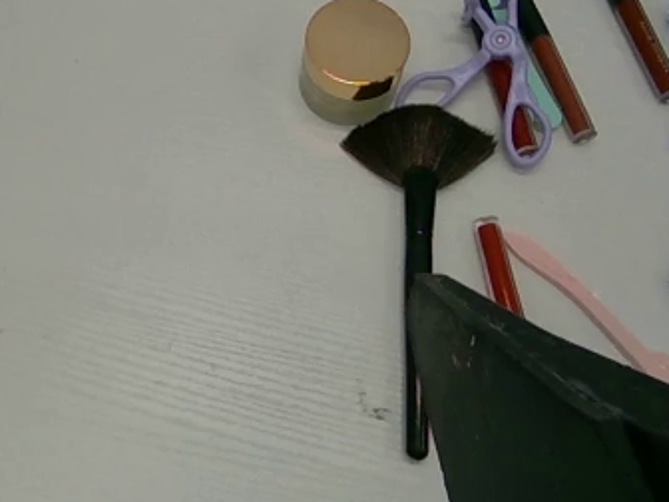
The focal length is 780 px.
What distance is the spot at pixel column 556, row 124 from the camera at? 44.8 cm
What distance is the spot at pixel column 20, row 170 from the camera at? 41.2 cm
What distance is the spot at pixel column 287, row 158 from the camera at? 43.0 cm
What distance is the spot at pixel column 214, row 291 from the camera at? 40.2 cm
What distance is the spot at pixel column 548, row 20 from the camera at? 47.6 cm
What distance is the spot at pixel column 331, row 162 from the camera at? 43.2 cm
